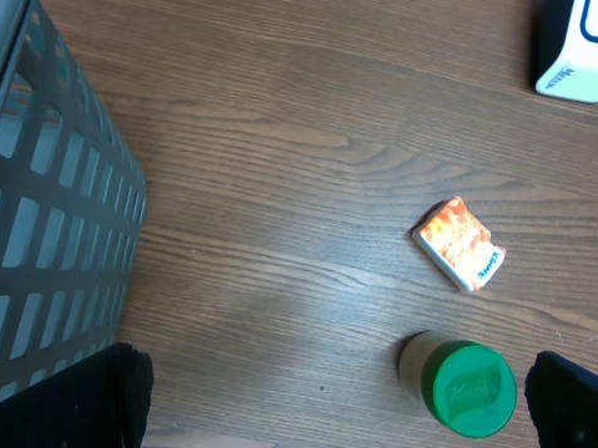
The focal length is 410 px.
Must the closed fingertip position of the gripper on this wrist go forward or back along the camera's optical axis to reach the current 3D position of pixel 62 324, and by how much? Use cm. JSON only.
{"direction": "forward", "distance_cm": 11.6}

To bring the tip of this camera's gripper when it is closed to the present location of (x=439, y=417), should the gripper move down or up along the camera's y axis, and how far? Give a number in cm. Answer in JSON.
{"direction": "down", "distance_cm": 10.4}

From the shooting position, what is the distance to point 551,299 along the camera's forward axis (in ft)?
1.24

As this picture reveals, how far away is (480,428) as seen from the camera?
0.28 metres

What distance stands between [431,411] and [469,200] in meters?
0.20

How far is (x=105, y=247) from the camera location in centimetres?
25.9

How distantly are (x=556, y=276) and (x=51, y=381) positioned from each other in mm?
431

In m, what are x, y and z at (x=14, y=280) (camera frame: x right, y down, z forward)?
(-0.104, 0.021, 0.157)

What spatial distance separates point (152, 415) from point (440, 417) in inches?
9.22

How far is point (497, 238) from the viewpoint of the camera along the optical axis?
1.264 ft

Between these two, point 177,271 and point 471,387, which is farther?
point 177,271

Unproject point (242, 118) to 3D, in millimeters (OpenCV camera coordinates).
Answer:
(-53, -100, 390)

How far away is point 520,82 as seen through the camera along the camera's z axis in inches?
16.20

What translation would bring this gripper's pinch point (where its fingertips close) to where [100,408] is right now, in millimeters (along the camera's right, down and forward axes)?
(-47, 3, -11)

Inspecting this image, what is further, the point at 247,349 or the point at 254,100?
the point at 254,100

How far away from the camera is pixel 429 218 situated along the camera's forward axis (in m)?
0.36

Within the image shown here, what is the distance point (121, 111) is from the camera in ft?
1.26

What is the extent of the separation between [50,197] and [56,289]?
0.05 metres

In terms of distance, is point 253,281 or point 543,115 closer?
point 253,281

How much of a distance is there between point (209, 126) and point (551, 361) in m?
0.35

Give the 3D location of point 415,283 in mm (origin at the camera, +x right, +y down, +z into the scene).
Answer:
(111, 56, 375)

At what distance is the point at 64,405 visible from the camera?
0.07 meters

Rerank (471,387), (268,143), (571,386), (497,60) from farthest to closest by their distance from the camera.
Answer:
(497,60) → (268,143) → (471,387) → (571,386)

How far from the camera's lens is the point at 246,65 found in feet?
1.30

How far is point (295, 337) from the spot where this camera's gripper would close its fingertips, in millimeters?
276

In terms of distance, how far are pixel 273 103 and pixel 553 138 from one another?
29.5 cm

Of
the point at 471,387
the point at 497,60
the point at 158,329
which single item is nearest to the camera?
the point at 471,387
